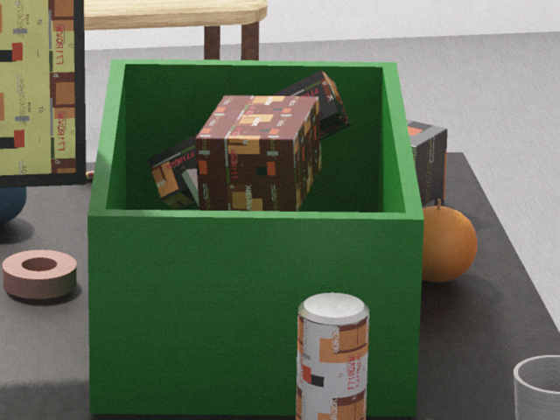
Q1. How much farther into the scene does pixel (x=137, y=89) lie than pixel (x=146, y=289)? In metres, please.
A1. 0.3

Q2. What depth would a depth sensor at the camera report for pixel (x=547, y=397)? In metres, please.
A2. 1.8

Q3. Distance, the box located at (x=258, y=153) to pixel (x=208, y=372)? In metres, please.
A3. 0.2

